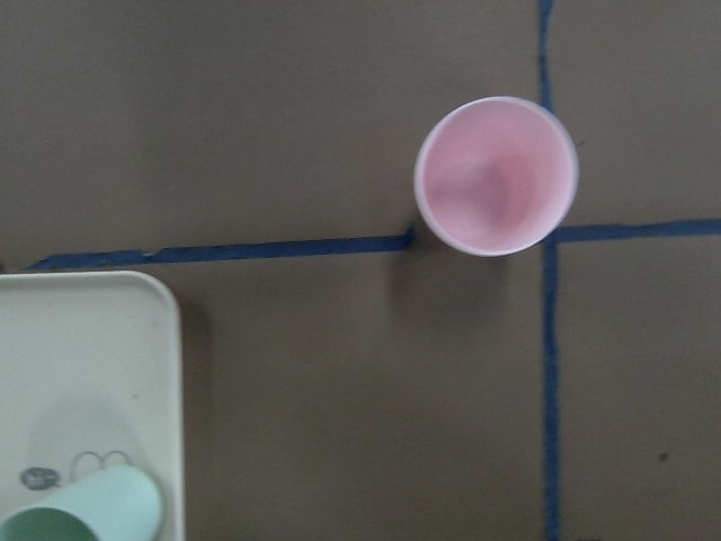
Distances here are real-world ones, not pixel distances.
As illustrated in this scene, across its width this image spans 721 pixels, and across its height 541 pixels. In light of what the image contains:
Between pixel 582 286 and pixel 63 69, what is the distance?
1.230ft

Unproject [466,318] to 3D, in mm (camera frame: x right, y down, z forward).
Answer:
(69, 32, 340)

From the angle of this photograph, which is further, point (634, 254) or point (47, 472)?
point (47, 472)

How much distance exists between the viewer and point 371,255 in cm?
34.3

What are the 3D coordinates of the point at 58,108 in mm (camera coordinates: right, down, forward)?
(-206, -109, 353)

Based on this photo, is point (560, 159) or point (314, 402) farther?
point (314, 402)

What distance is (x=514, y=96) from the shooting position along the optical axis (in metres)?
0.336

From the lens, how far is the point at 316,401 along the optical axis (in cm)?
34.7

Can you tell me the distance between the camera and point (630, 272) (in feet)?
1.094

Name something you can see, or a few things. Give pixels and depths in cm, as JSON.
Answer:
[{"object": "pink cup", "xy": [498, 175], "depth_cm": 33.3}]

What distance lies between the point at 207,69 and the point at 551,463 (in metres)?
0.344

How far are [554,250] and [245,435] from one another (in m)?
0.238

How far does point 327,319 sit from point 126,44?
22.8 centimetres

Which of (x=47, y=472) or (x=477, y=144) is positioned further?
(x=47, y=472)

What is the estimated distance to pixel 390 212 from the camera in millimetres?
342

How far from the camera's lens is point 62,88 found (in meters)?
0.352

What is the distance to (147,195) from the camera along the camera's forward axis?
1.150 feet

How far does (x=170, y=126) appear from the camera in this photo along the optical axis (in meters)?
0.349
